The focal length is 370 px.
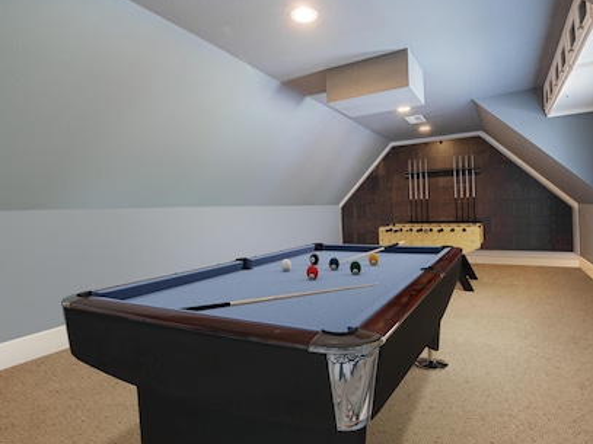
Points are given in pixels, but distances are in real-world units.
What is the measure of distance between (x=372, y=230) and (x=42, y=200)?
513cm

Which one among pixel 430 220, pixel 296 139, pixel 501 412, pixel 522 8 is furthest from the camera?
pixel 430 220

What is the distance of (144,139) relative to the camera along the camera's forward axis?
3118 millimetres

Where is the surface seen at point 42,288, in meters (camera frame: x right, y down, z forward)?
(-1.90, 0.49, 3.07)

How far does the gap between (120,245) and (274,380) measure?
3.05 meters

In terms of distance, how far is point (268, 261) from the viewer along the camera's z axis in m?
2.54

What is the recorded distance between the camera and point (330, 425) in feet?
2.94

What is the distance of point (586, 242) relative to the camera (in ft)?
15.0

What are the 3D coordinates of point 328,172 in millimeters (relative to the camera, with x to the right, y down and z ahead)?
(545, -811, 5787)

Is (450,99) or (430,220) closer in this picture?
(450,99)

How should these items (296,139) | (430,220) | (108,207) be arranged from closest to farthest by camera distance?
(108,207) → (296,139) → (430,220)

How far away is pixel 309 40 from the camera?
262cm

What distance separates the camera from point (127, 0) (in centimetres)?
218

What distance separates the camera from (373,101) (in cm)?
308

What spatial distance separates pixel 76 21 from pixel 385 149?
210 inches

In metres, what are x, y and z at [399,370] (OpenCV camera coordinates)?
(0.34, 0.47, 1.17)

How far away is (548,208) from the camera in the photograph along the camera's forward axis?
527 cm

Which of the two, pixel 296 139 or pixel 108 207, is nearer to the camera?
pixel 108 207

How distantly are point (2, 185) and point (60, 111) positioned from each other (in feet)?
2.22

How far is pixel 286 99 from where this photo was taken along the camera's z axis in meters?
3.76

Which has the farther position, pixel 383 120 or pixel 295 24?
pixel 383 120

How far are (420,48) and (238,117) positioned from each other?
1788 millimetres

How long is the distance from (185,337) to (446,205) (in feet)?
19.0
